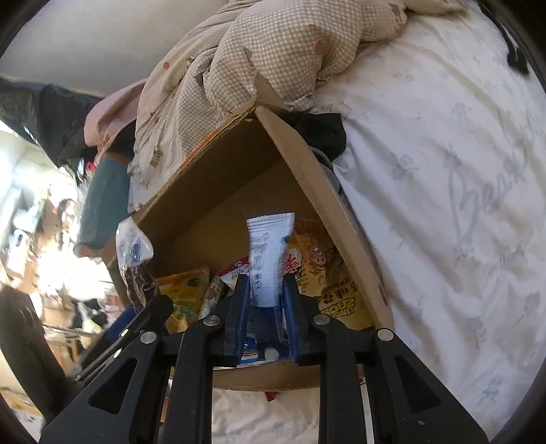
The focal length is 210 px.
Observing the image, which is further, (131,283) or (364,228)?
(364,228)

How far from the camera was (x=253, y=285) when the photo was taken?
0.379 feet

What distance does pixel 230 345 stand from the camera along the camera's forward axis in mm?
68

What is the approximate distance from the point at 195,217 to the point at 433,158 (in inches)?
10.85

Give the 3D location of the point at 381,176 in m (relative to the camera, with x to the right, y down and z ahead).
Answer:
(0.122, -0.053, 0.191)

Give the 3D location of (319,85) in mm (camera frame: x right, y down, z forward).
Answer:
(88, -228, 275)

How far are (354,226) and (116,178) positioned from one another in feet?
2.690

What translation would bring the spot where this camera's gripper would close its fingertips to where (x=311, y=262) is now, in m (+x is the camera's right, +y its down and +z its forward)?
(0.036, -0.009, 0.033)

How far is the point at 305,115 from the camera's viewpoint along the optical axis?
25.4cm

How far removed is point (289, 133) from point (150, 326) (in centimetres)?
16.8

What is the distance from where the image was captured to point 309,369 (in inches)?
5.63

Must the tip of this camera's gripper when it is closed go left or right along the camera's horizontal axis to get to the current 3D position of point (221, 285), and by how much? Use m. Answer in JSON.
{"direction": "left", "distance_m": 0.046}

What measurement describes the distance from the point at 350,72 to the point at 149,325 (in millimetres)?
394

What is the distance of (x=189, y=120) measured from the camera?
391 mm

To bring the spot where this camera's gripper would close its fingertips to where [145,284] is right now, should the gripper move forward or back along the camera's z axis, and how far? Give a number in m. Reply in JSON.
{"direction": "forward", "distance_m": 0.020}

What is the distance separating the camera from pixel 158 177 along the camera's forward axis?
56.9 centimetres

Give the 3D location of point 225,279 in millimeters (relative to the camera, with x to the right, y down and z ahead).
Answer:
(-40, 53, 207)

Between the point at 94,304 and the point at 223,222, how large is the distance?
2502mm

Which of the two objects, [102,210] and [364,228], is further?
[102,210]

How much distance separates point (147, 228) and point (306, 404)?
0.272 m

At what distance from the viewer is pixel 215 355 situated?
0.211ft

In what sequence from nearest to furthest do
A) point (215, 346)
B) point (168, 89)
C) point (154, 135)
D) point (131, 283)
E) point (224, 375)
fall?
1. point (215, 346)
2. point (131, 283)
3. point (224, 375)
4. point (168, 89)
5. point (154, 135)

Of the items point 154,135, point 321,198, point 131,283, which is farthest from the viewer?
point 154,135

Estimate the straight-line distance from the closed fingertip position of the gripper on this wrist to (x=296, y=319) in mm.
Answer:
51

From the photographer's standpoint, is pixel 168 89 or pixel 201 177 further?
pixel 168 89

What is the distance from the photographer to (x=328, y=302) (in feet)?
0.479

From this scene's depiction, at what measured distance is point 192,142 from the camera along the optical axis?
0.421 meters
